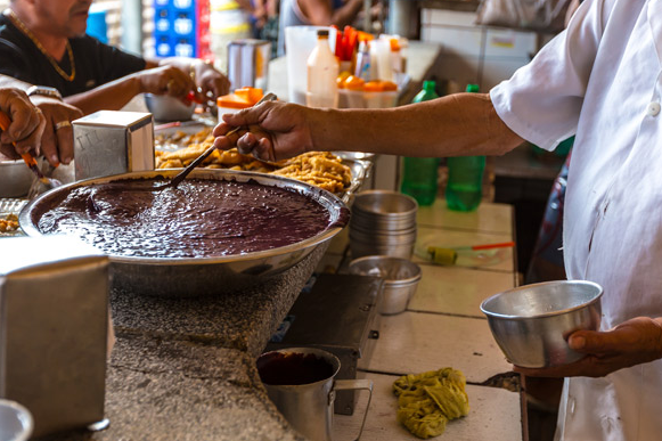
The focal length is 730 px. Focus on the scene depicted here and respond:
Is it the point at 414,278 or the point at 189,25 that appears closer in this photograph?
the point at 414,278

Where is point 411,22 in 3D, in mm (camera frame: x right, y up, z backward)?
(688, 1686, -6165)

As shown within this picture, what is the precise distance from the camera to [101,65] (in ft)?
11.5

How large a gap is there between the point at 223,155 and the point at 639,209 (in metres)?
1.16

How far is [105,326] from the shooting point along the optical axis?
0.93 metres

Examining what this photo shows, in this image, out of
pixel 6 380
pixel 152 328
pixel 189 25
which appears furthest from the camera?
pixel 189 25

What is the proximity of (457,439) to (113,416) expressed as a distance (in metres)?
1.12

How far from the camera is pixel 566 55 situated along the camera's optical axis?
5.56 feet

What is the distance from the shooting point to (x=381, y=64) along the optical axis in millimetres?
3277

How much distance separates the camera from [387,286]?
2.52 m

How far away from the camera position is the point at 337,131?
176 centimetres

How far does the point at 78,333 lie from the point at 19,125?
2.89 ft

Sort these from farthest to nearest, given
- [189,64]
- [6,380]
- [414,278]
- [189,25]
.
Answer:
[189,25] > [189,64] > [414,278] > [6,380]

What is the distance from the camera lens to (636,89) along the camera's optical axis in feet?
4.96

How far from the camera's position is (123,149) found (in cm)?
171

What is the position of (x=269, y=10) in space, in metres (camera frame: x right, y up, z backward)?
(-0.69, 2.34, -8.16)

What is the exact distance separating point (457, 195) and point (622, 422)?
7.68ft

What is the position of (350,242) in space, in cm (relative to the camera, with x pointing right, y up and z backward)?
(8, -9, -308)

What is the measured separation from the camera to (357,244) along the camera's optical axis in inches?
116

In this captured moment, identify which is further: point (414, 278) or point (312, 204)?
point (414, 278)

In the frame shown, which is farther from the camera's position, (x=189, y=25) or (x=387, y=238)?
(x=189, y=25)

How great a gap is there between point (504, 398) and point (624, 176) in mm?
873

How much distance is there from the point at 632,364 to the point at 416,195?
2658mm
